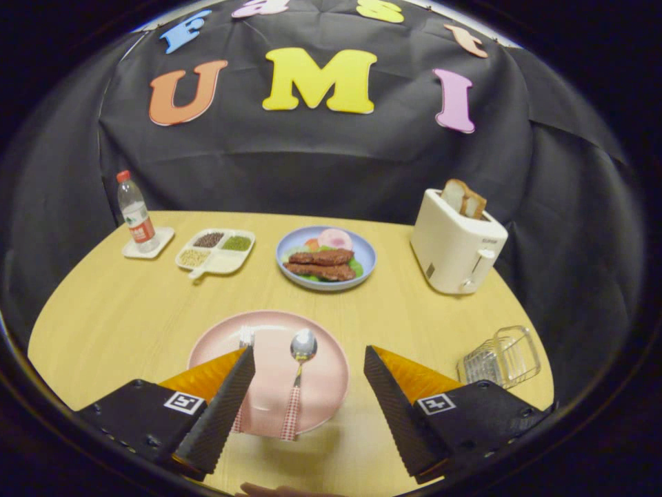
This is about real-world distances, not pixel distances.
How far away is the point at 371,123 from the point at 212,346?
0.759 m

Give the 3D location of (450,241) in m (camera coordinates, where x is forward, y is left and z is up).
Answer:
(0.359, -0.216, 0.015)

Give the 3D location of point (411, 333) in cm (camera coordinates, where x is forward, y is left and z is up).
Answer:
(31.6, -13.1, -15.3)

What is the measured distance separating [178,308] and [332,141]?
656 millimetres

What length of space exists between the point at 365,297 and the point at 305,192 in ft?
1.596

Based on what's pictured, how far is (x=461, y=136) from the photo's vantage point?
59.6 cm

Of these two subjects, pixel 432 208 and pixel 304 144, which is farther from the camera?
pixel 304 144

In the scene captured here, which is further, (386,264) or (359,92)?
(359,92)

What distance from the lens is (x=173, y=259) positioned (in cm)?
40.6

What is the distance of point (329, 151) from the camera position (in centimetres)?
64.6

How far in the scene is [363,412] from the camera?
192 millimetres

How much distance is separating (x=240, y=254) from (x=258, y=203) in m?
0.372

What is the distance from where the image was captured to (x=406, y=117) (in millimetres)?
573

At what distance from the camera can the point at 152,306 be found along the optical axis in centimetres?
28.3

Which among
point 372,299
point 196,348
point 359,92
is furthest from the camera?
point 359,92

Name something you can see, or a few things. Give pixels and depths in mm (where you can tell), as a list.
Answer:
- fork (245, 339): 269 mm
- water bottle (135, 214)
- wire cutlery holder (501, 358)
- pink plate (325, 344): 272 mm
- white toaster (456, 245): 346 mm
- spoon (299, 373): 236 mm

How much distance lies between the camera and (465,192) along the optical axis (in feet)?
1.242

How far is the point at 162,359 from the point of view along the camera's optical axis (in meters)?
0.204
